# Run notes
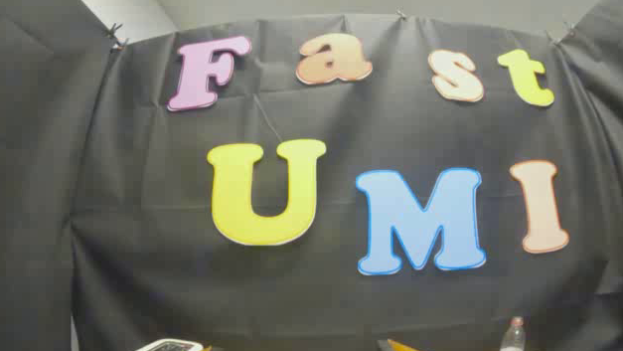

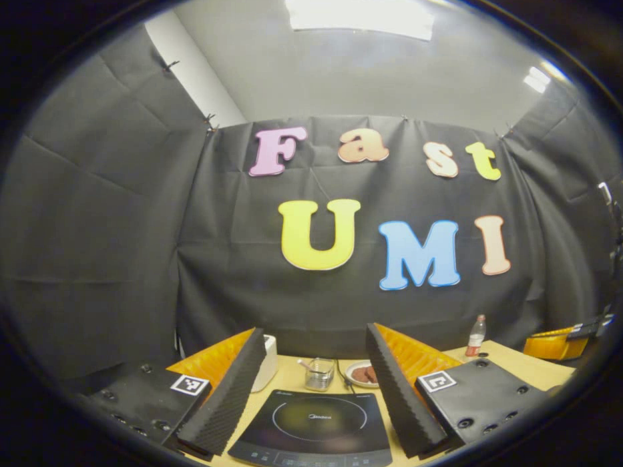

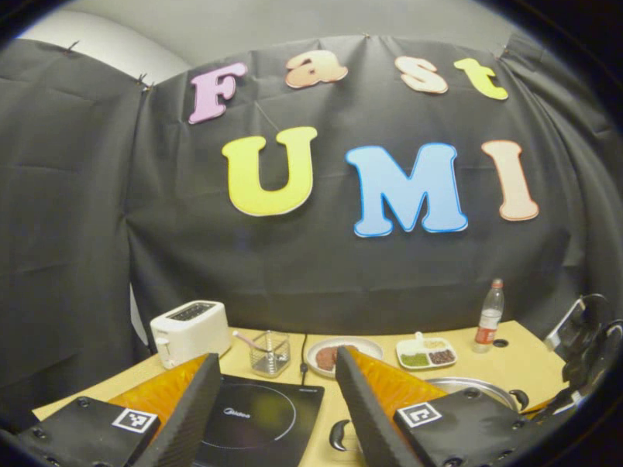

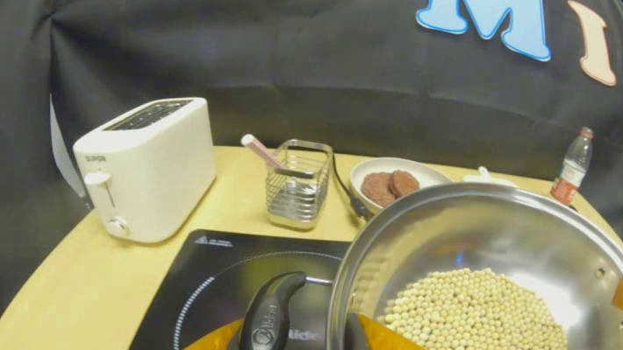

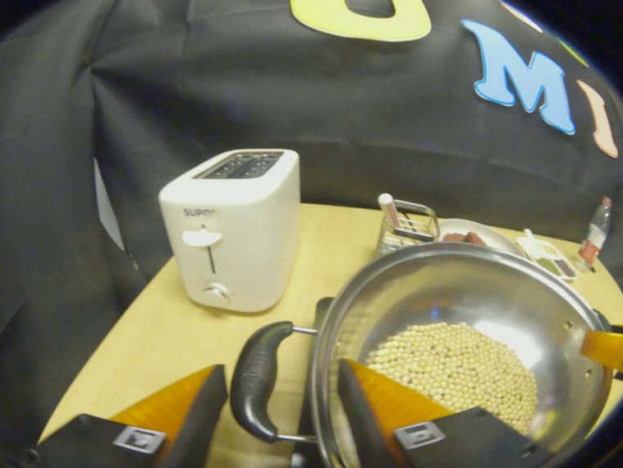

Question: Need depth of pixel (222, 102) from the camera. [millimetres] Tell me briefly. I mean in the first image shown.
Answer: 1042 millimeters from the camera.

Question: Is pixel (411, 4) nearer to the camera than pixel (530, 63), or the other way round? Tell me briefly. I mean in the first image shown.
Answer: Pixel (530, 63) is nearer the lens.

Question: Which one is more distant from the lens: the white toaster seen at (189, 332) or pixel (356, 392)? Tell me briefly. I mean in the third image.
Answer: I'd go with the white toaster seen at (189, 332).

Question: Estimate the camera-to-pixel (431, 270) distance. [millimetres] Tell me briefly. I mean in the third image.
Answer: It's about 732 millimeters away.

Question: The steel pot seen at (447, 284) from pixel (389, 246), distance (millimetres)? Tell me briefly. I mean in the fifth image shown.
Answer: About 144 millimeters apart.

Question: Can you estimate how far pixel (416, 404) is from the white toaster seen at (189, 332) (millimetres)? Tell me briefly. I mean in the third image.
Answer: Around 608 millimeters, point to point.

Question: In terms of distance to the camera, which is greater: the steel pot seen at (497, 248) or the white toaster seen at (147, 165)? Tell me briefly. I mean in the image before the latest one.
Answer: It would be the white toaster.

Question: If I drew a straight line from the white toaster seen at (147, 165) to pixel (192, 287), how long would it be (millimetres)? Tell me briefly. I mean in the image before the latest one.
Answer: Around 181 millimeters, point to point.

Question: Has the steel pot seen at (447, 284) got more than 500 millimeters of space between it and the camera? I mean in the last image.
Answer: no

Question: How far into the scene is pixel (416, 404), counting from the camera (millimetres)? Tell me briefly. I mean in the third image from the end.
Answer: That's 74 millimeters.

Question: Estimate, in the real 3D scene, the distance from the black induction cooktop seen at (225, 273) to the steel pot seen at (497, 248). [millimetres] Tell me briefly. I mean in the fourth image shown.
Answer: Around 280 millimeters.

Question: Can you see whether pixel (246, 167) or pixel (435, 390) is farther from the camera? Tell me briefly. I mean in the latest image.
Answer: Pixel (246, 167).

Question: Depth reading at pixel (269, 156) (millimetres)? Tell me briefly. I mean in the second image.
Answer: 1080 millimeters, roughly.

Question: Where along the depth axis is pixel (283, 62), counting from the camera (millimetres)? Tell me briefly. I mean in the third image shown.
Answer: About 859 millimeters.

